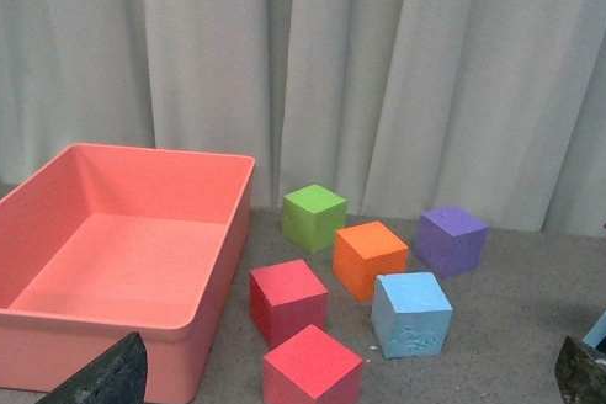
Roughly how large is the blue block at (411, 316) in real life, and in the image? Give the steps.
Real size ≈ 8.1 cm
Edge pixels: (408, 274), (414, 355)
Size in pixels = √((414 - 408)² + (355 - 274)²) = 81 px
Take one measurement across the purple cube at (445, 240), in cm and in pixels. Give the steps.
Real size ≈ 8.1 cm
Edge pixels: (418, 232), (482, 251)
Size in pixels = √((482 - 418)² + (251 - 232)²) = 67 px
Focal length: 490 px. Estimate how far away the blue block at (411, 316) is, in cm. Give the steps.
Distance = focal length · real size / size in pixels = 490 · 8.1 / 81 = 49.0 cm
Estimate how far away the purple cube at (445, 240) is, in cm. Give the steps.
Distance = focal length · real size / size in pixels = 490 · 8.1 / 67 = 59.2 cm
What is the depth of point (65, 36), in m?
0.605
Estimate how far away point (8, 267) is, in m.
0.506
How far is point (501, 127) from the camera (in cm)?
62.8
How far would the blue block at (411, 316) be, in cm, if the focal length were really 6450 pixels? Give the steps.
Distance = focal length · real size / size in pixels = 6450 · 8.1 / 81 = 645.0 cm
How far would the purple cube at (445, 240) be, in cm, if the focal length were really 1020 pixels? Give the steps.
Distance = focal length · real size / size in pixels = 1020 · 8.1 / 67 = 123.3 cm
